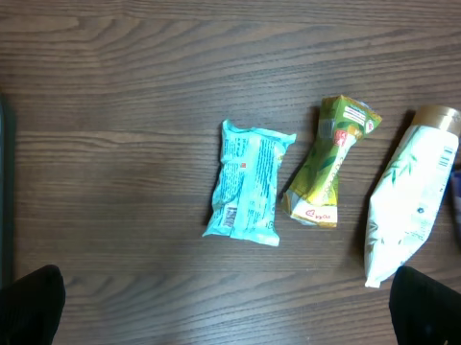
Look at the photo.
Measure the gap from the fingertips to the teal packet at 254,148. Reply in plain English.
approx 0.242 m
Along the gripper's pointing direction, would the green packet at 348,118 lie beyond a 0.5 m advance? (yes/no)
No.
How far is the fingertip position from the barcode at 230,214? Reply in plain English.
Roughly 0.236 m.
Relative to my gripper, is the green packet at 348,118 on the left or the right? Reply in plain English.
For the green packet at 348,118, it's right.
